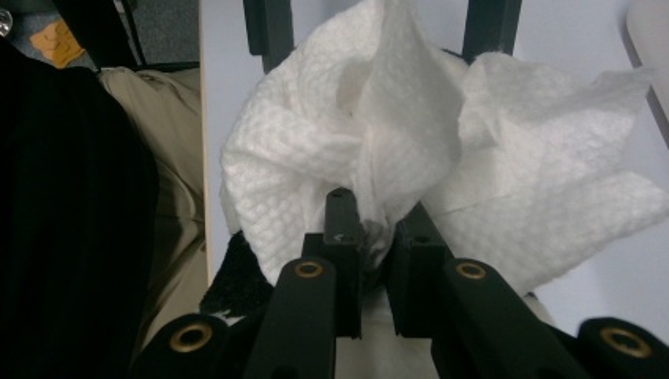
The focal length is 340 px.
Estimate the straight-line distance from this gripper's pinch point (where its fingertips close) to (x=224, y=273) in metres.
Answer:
0.057

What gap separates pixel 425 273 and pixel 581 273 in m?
0.199

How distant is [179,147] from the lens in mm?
349

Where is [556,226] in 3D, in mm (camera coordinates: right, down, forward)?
(61, 10, 93)

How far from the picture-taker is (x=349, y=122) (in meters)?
0.105

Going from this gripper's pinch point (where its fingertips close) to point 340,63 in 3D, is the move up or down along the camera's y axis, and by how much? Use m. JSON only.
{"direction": "up", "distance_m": 0.044}

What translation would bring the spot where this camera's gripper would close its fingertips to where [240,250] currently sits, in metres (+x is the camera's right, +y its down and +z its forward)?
(-0.044, 0.016, 0.016)

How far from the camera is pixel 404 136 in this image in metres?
0.094

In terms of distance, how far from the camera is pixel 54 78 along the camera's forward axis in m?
0.303

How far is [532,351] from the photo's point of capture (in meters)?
0.049

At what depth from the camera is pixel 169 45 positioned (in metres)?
1.081

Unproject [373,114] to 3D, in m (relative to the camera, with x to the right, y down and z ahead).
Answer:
(0.012, -0.023, 0.103)

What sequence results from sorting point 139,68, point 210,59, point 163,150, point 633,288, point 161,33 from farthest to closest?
point 161,33 → point 139,68 → point 163,150 → point 210,59 → point 633,288

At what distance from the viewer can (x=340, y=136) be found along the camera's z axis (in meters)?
0.098

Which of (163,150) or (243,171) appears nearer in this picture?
(243,171)

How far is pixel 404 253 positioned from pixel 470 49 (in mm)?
118

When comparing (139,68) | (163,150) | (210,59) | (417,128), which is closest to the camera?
(417,128)

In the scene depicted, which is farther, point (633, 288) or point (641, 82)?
point (633, 288)

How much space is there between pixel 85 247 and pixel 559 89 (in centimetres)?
31.5

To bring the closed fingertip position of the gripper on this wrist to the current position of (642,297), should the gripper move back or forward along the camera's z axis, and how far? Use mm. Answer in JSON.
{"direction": "forward", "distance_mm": 99}

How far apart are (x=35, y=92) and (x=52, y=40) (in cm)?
109.5

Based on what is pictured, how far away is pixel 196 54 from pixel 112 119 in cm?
86.4

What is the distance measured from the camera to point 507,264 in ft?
0.316

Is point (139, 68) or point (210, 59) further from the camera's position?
point (139, 68)

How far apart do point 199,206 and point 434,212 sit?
30.5 cm

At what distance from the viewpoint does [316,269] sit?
72 mm

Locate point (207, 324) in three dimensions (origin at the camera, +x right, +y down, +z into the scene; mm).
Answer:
(-22, 23, 58)
